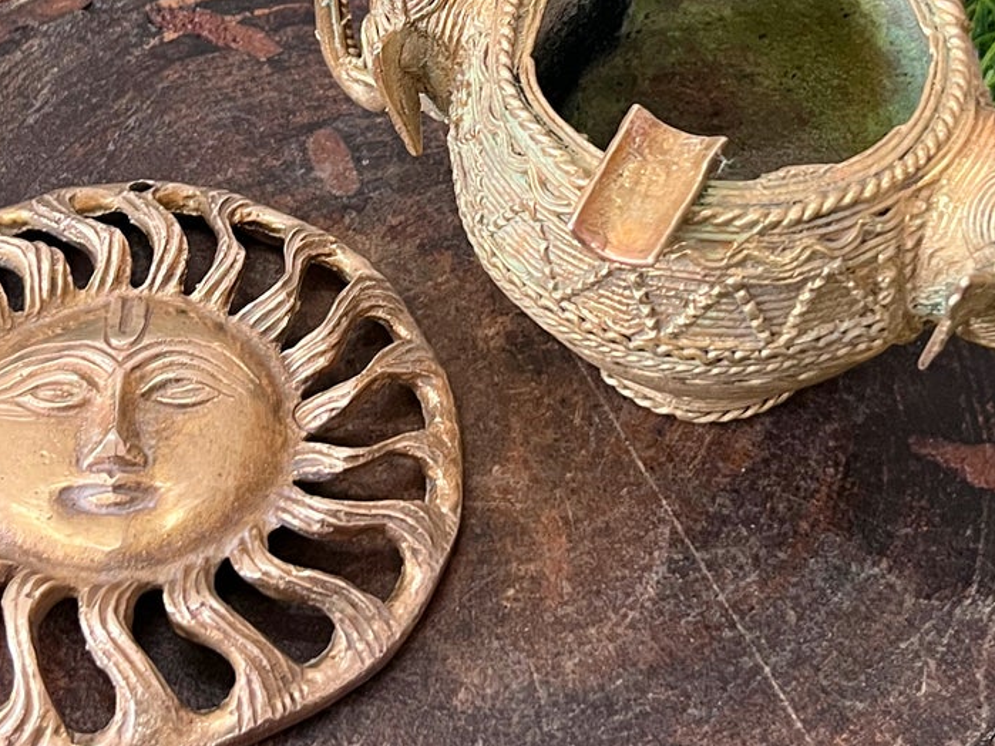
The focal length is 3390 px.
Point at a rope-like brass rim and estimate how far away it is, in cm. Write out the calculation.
Location: (800, 177)
Endpoints: (504, 0), (954, 127)
Size in pixels = √((954 − 504)² + (127 − 0)²) = 468 px
Real size ≈ 7.2 cm
Distance = focal length × real size / size in pixels = 3390 × 7.2 / 468 = 52.2 cm
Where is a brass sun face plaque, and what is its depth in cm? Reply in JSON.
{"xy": [116, 480], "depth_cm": 54.8}
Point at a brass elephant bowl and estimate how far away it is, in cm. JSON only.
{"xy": [749, 138], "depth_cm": 56.4}
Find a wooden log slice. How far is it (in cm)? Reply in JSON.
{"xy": [565, 665], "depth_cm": 54.4}
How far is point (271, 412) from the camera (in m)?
0.563
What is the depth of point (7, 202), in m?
0.602
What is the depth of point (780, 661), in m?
0.545
